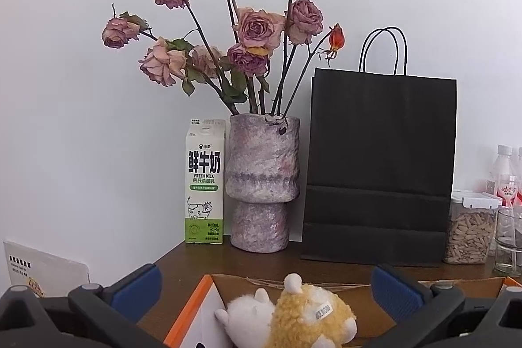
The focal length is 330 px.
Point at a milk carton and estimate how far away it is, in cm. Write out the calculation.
Pixel: (204, 137)
Opposite edges: (203, 242), (206, 119)
Size in pixels = √((206 − 203)² + (242 − 119)²) = 123 px
Physical size ≈ 23.4 cm
Distance from the camera = focal length × physical size ÷ size in pixels = 330 × 23.4 ÷ 123 = 62.8 cm
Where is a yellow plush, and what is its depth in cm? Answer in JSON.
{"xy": [310, 323], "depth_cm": 19.6}
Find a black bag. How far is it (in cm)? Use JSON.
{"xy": [383, 133], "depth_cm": 52.5}
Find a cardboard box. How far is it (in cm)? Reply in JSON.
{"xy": [197, 325], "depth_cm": 23.9}
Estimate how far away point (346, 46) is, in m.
0.611
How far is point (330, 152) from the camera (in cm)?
54.2
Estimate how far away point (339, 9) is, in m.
0.604
